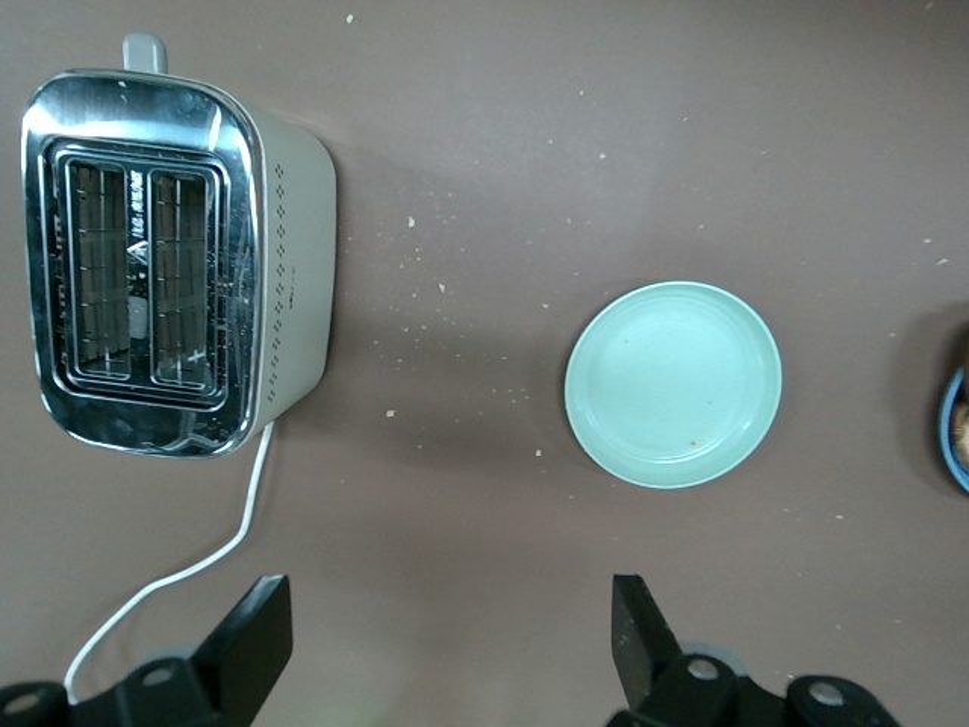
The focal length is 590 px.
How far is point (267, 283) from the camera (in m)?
0.39
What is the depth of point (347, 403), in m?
0.58
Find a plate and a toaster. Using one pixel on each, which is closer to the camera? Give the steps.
Plate: pixel (674, 374), depth: about 55.6 cm
Toaster: pixel (179, 205), depth: about 38.8 cm
Depths: 38.8 < 55.6
Closer: toaster
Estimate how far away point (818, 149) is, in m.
0.51
